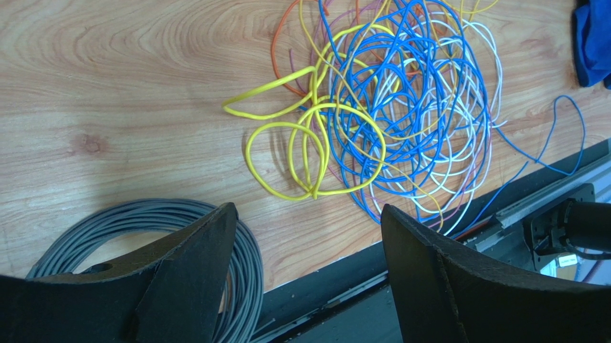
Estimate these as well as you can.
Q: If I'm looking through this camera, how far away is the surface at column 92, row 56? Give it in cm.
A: Approximately 15.9 cm
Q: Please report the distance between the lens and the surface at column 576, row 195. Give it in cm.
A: Approximately 44.3 cm
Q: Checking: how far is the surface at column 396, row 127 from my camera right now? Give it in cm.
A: Approximately 25.7 cm
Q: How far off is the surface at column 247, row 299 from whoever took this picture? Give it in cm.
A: Approximately 19.3 cm
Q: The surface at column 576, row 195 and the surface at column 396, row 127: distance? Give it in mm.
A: Approximately 371 mm
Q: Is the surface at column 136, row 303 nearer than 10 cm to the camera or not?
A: Yes
